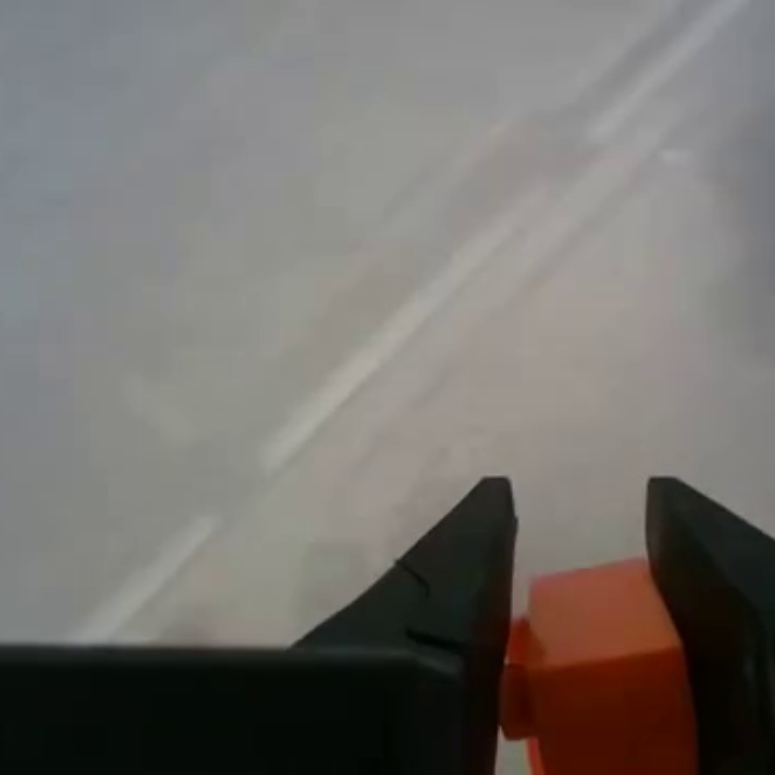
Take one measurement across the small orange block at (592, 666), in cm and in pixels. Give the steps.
Actual size ≈ 2.1 cm
Opposite edges: (506, 666), (685, 666)
Size in the image = 685 − 506 = 179 px
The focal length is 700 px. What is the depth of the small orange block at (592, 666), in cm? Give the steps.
Depth = focal length × actual size / size in the image = 700 × 2.1 / 179 = 8.2 cm
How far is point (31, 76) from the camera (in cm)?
24.0
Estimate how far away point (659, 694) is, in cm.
7.9
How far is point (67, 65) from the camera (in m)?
0.242
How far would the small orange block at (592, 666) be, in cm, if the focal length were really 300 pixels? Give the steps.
Depth = focal length × actual size / size in the image = 300 × 2.1 / 179 = 3.5 cm
